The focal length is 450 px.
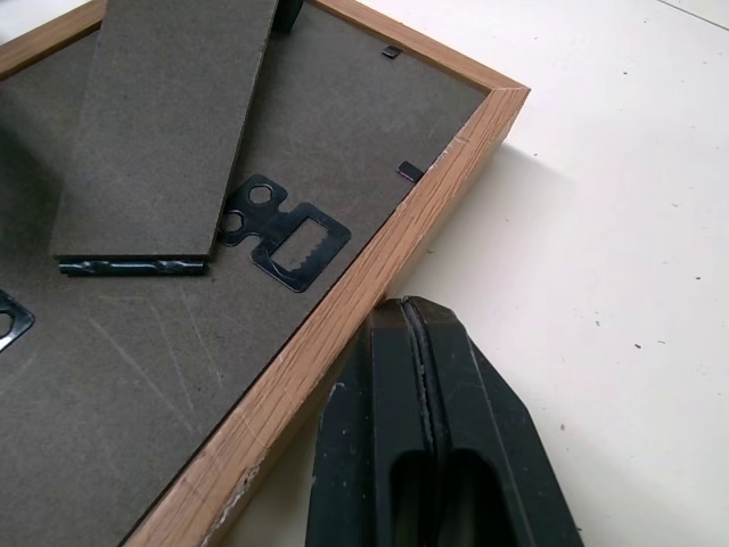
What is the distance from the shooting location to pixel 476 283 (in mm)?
130

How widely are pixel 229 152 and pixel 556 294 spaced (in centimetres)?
9.7

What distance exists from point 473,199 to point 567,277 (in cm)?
3.8

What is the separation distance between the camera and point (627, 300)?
0.13 meters

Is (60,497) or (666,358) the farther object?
(666,358)

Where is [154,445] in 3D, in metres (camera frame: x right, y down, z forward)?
(-0.036, 0.030, 0.077)

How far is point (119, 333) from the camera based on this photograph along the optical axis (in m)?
0.09

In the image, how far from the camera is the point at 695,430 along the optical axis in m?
0.11

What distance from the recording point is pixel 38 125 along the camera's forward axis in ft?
0.37

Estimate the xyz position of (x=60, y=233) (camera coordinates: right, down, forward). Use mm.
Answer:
(-65, -9, 96)

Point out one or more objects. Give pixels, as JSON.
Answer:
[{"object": "small sawtooth hanger", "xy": [285, 235]}]

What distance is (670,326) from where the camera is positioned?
0.409ft

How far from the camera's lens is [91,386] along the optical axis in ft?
0.27

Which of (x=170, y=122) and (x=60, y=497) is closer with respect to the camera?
(x=60, y=497)

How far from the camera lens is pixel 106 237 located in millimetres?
96

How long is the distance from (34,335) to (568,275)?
0.441ft
